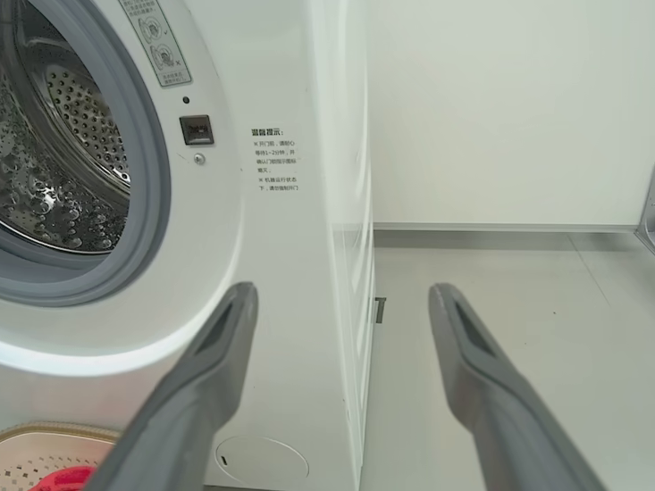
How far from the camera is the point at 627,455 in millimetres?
532

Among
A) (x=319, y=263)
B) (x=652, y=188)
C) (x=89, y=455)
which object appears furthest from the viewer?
(x=652, y=188)

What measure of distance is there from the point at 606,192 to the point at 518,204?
0.523ft

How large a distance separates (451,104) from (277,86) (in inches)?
24.52

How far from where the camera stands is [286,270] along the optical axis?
33.6 cm

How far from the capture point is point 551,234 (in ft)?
3.38

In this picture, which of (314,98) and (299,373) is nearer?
(314,98)

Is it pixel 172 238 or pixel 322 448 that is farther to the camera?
pixel 322 448

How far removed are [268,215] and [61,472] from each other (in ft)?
0.97

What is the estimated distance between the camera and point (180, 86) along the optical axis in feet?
0.98

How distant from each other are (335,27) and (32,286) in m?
0.34

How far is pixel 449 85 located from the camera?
805 mm

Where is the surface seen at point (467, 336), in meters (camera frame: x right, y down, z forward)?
(0.030, 0.019, 0.093)

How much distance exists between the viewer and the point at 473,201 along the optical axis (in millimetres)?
916

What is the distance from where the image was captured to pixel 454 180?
35.37 inches

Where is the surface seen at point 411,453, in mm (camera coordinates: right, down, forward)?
(110, 274, 558)

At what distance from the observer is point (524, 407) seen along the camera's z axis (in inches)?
2.88

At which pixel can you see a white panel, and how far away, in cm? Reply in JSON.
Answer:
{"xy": [515, 70], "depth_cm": 77.3}
